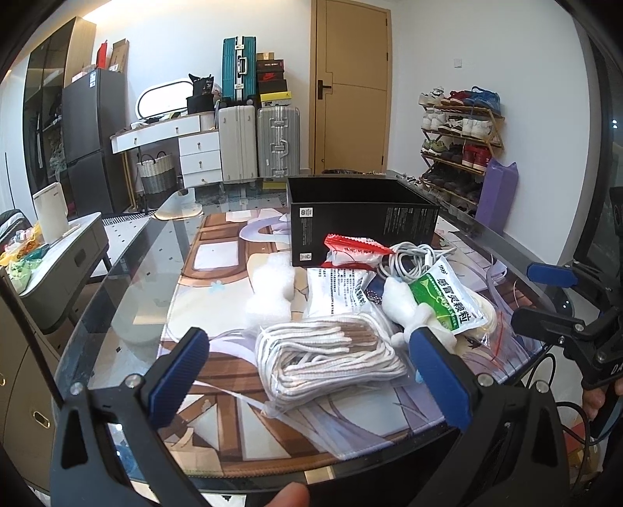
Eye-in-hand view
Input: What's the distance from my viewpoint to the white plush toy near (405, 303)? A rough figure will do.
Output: About 175 mm
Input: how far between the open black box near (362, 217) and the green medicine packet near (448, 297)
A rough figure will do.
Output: About 120 mm
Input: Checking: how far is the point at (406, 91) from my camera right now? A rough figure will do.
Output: About 1911 mm
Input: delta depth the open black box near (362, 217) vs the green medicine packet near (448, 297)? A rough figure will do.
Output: About 67 mm
